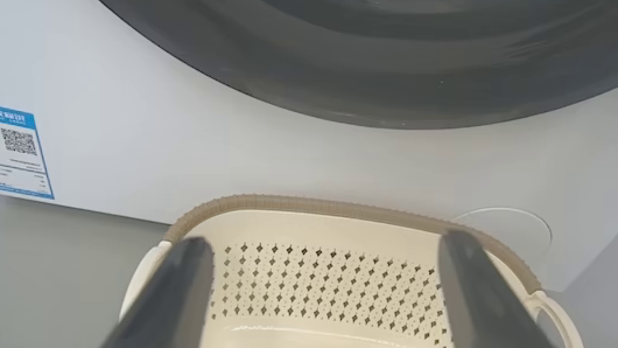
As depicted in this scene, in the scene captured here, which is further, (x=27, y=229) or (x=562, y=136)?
(x=27, y=229)

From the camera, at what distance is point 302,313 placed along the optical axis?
1.673ft

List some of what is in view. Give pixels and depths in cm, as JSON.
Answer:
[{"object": "basket", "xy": [317, 207], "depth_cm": 44.0}, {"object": "washing machine door", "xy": [413, 55], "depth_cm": 33.4}, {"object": "blue label", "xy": [1, 145], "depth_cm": 47.7}]

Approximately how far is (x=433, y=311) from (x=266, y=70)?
0.893 feet

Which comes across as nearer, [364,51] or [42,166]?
[364,51]

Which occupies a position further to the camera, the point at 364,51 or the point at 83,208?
the point at 83,208

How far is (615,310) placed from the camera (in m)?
0.577

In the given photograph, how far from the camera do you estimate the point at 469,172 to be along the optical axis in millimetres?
450

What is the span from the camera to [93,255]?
52.7 centimetres

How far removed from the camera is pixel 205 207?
416 mm

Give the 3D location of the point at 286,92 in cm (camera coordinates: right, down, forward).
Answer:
(-1.3, -5.0, 35.6)

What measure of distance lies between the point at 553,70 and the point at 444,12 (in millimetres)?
72

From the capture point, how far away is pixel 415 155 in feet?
1.451

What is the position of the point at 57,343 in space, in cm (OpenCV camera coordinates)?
(-19.9, 13.6, 46.9)

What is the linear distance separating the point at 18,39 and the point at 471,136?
0.330 metres

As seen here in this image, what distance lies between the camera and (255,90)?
0.360 m

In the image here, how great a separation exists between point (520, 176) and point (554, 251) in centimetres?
10.8

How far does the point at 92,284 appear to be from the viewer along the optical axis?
1.667ft
